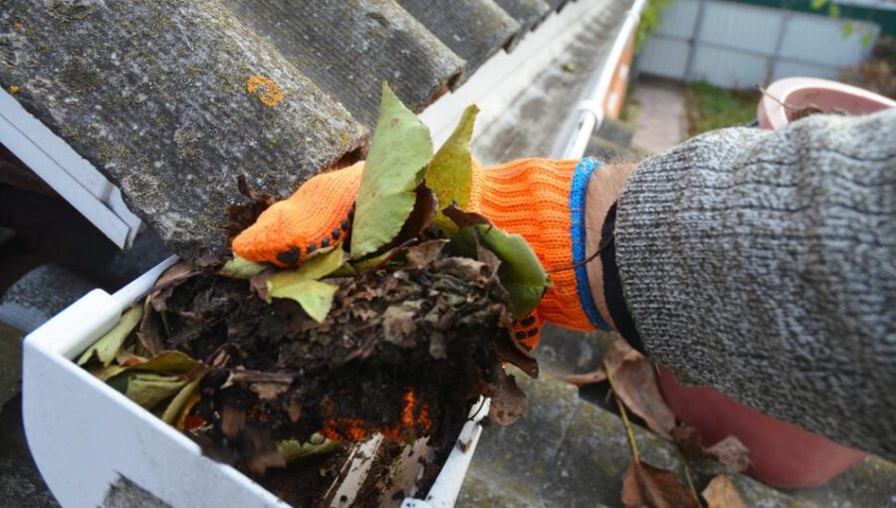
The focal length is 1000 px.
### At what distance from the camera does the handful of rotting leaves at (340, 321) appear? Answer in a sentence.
That's 18.3 inches.

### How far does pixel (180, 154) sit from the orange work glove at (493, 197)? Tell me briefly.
Somewhere around 7.1 inches.

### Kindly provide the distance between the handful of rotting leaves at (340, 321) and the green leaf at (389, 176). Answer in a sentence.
I get 3.1 inches.

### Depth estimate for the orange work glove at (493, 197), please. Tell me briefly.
Looks like 23.3 inches.

